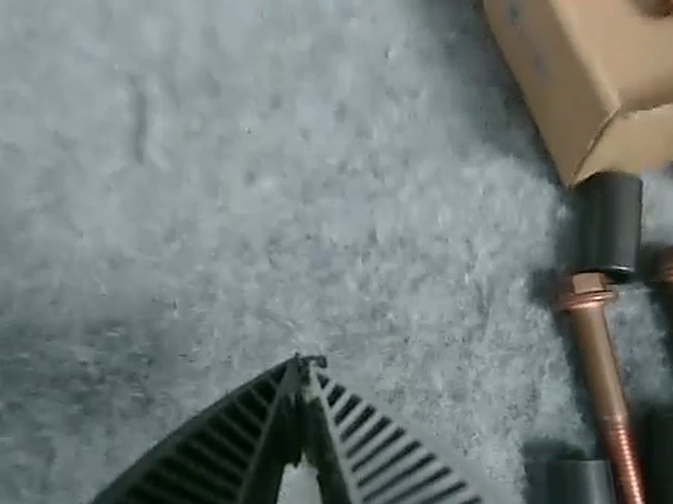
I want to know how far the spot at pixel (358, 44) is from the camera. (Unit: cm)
26.2
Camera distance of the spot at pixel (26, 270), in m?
0.243
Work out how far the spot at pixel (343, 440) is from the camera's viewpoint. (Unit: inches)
4.1
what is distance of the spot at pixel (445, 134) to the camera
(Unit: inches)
9.6
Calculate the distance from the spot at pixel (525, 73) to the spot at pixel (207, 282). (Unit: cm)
13.5
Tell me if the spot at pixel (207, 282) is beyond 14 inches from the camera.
no
